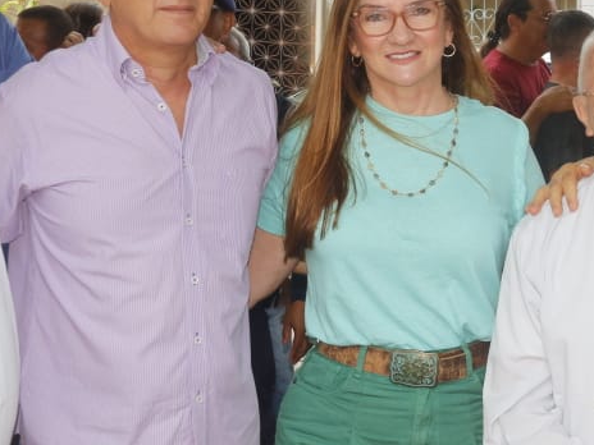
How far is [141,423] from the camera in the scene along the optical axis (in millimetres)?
3144

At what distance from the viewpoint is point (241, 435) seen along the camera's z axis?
333cm

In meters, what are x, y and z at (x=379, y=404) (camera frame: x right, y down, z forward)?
(0.18, 0.40, 3.18)

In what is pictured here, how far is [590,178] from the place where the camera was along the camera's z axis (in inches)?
124

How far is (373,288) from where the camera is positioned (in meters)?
3.21

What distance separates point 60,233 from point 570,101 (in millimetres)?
2987

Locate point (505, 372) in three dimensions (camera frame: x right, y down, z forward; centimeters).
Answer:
(44, 32, 306)

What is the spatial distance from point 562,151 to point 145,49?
260 centimetres

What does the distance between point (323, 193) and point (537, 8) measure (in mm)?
4359

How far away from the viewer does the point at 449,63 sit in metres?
3.48

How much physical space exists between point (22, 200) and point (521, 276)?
3.61 ft

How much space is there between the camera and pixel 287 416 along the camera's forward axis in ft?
10.9

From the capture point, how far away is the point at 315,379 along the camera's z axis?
329 centimetres

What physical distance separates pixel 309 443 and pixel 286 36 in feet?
49.6

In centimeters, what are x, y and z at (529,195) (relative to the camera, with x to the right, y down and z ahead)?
(54, -6, 334)

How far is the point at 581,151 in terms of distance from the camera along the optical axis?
5442 mm

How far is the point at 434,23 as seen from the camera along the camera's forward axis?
3.26 metres

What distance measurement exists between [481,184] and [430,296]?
29cm
